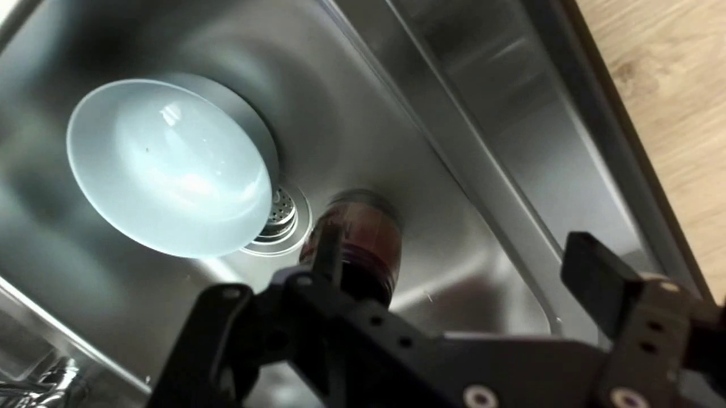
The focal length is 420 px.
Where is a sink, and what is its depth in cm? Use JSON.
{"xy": [317, 113], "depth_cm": 38.7}
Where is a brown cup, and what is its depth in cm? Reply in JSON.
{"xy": [368, 231], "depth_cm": 38.4}
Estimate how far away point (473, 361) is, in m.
0.082
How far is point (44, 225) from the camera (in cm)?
38.9
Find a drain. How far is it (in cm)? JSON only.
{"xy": [286, 210], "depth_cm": 45.4}
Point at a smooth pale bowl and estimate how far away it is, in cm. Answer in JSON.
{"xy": [171, 170], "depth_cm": 43.6}
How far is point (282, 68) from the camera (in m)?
0.368
